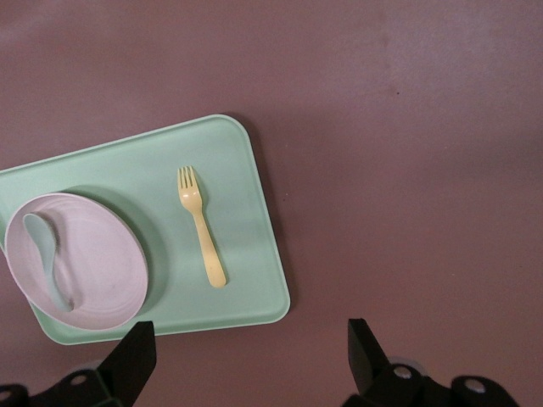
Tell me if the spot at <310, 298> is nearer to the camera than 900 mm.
Yes
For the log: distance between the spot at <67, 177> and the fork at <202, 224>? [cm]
18.2 cm
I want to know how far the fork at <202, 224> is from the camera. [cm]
39.9 cm
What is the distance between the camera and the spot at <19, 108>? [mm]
391 mm
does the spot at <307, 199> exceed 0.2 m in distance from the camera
Yes
